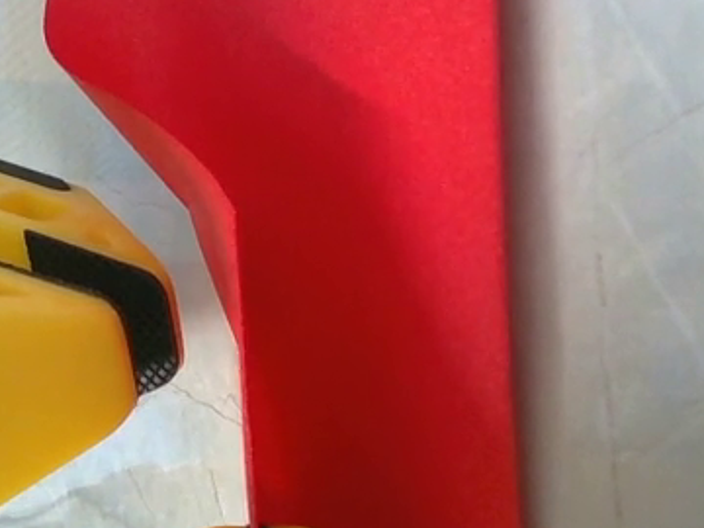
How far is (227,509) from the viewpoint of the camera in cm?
12.6

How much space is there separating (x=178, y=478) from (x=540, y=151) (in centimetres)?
9.9

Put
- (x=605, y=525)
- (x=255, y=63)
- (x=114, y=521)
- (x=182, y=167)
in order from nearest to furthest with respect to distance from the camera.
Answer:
1. (x=605, y=525)
2. (x=255, y=63)
3. (x=182, y=167)
4. (x=114, y=521)

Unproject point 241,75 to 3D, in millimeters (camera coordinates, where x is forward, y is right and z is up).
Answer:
(108, -16, 27)

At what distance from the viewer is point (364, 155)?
3.43 inches

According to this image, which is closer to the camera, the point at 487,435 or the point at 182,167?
the point at 487,435

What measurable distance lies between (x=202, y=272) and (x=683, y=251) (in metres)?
0.084

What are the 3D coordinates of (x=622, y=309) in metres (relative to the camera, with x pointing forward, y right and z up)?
(0.066, 0.022, -0.004)

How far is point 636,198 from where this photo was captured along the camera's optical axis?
0.211 ft

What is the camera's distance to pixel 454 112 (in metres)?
0.077

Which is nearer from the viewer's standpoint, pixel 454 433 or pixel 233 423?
pixel 454 433

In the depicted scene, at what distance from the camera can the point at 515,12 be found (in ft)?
0.240

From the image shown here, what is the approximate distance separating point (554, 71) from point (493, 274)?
0.063ft

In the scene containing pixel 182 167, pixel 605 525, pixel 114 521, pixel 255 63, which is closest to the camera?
pixel 605 525

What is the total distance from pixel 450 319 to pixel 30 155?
0.181 meters

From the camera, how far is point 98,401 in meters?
0.086

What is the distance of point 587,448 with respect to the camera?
2.72 inches

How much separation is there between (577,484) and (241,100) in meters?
0.067

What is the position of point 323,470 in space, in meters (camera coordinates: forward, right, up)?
(0.097, -0.004, -0.026)

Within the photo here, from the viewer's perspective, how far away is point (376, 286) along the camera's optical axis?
88mm

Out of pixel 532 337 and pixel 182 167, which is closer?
pixel 532 337

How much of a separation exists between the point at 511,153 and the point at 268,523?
0.196 feet

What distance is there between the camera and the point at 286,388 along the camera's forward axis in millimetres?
101
